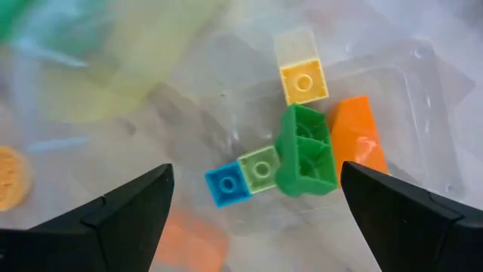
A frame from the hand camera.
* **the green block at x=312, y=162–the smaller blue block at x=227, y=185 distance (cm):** 8
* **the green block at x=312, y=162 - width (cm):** 4
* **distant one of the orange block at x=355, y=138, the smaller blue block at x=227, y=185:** smaller blue block
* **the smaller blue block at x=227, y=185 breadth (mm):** 31
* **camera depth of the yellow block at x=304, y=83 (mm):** 192
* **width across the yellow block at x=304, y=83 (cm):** 3
